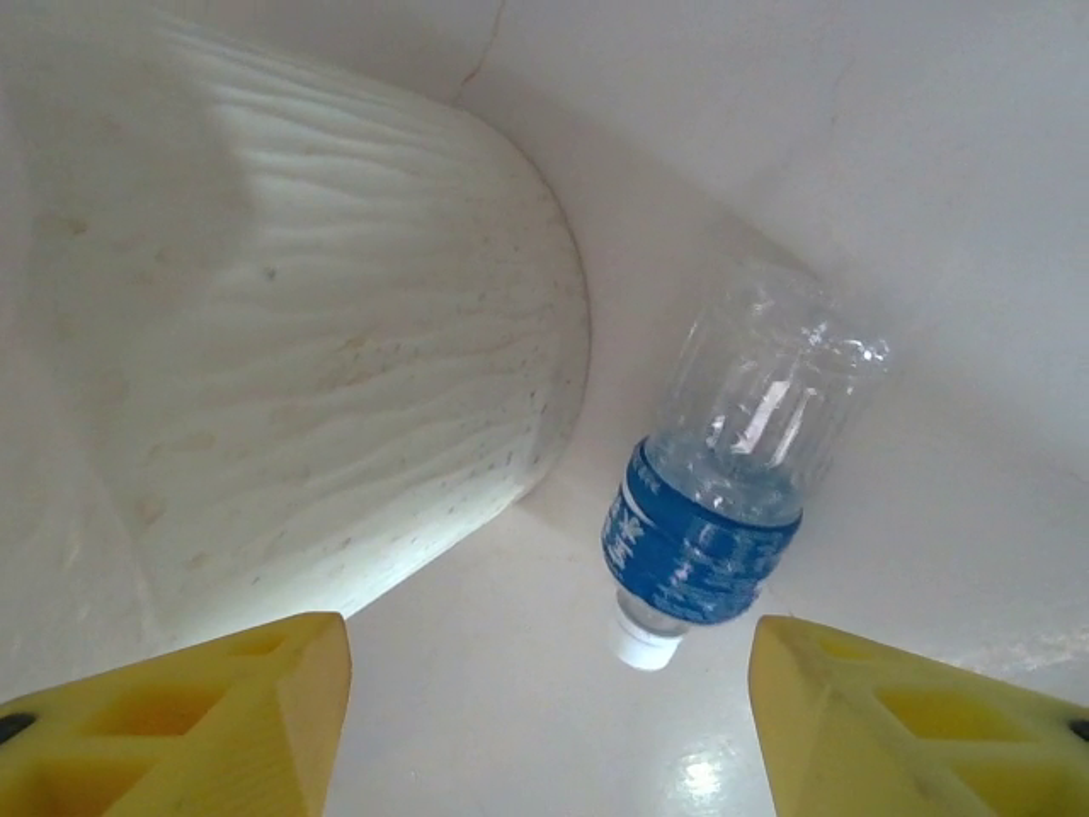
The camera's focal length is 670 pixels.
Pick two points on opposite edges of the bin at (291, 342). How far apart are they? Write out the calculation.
True size: about 17.9 cm
Edge pixels: (258, 46), (365, 604)
Apparent size = sqrt((365 - 258)^2 + (604 - 46)^2) = 568 px
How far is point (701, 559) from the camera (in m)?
0.226
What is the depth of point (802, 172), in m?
0.240
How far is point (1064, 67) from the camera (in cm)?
19.6
